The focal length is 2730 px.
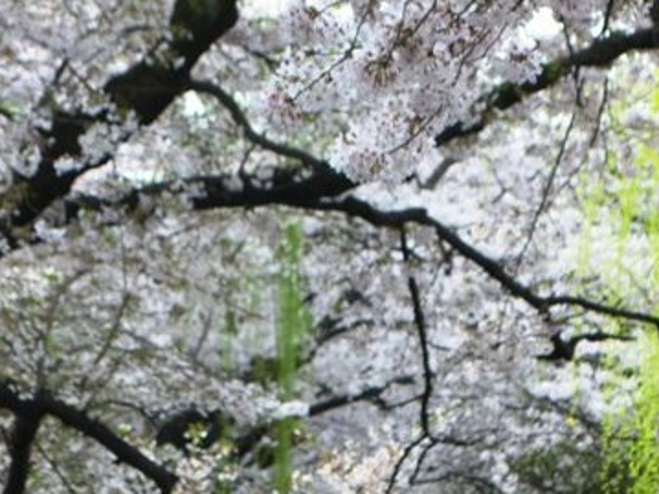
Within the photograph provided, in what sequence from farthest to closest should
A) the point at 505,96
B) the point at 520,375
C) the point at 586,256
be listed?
the point at 520,375 > the point at 586,256 > the point at 505,96

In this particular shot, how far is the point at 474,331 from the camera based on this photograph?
1904 centimetres

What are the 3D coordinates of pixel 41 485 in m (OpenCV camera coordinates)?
(-1.65, 1.37, 15.66)

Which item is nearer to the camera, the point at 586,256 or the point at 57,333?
the point at 57,333

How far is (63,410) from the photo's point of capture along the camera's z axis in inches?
475

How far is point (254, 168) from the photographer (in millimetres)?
14968

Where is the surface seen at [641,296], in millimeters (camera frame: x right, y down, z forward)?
(2044, 324, 17872)

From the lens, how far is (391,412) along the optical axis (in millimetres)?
28264

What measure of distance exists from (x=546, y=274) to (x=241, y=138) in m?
9.44

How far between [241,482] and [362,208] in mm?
11454

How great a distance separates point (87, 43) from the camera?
13.6 meters

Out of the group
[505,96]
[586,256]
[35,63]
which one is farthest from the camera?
[586,256]

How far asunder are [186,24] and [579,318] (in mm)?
8177

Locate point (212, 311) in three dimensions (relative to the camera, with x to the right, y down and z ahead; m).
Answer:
(-0.88, 0.48, 20.41)

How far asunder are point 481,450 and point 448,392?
3830mm

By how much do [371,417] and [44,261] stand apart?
14.3 m

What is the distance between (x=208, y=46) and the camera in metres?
12.3

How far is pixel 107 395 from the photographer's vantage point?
50.6ft

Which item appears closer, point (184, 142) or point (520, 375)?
point (184, 142)

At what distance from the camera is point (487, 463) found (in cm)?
2990

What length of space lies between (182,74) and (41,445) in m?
3.94

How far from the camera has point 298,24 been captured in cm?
921

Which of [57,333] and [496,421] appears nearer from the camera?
[57,333]
